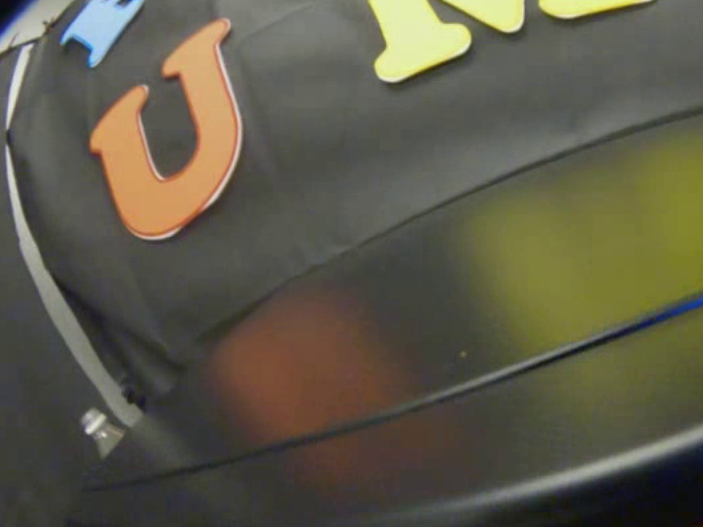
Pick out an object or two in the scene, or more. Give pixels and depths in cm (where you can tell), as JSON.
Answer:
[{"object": "wall cloth", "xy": [314, 149], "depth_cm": 48.3}, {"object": "toaster oven", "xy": [609, 363]}]

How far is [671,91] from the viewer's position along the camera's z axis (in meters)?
0.327

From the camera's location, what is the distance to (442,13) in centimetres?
41.3

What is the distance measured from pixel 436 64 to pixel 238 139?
0.252 meters

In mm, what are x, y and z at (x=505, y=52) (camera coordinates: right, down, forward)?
(130, -260, 392)

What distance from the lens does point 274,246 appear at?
1.696ft

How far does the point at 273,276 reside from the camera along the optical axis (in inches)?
20.59

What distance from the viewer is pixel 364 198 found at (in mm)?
466

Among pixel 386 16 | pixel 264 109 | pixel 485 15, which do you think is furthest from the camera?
pixel 264 109

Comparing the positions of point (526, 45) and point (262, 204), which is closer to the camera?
point (526, 45)

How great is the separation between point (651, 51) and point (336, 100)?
0.342 metres

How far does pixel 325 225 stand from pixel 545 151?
24.7 centimetres

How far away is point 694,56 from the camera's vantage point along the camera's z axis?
310 millimetres

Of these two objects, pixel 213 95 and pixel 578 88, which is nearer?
pixel 578 88

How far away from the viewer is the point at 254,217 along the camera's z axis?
0.523 metres

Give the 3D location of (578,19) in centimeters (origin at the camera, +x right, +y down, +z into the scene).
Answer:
(19.6, -31.5, 35.6)

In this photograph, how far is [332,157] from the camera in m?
0.476

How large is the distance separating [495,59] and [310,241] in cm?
29.7
